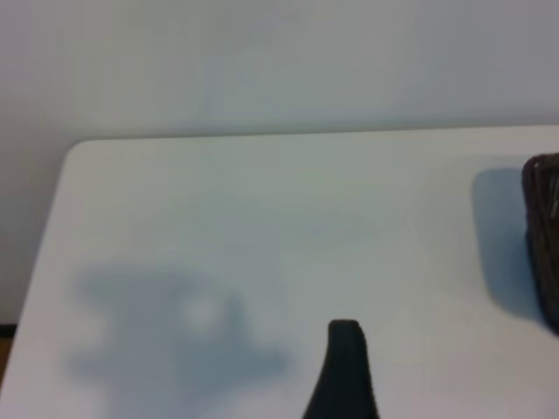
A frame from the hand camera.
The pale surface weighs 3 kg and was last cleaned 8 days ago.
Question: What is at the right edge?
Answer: It is a dark, textured object that is partly cut off by the edge of the photo.

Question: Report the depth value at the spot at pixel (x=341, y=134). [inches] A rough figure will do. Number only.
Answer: 25

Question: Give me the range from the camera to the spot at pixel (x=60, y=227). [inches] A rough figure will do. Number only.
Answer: 23

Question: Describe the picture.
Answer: A mostly bare, pale flat surface with soft shadows lies in front of a pale upright wall, with dark objects at the bottom and right edges.

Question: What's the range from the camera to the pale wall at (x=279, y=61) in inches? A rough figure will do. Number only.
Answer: 22

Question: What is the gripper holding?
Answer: Nothing that can be seen.

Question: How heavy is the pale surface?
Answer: The pale surface weighs 3 kg.

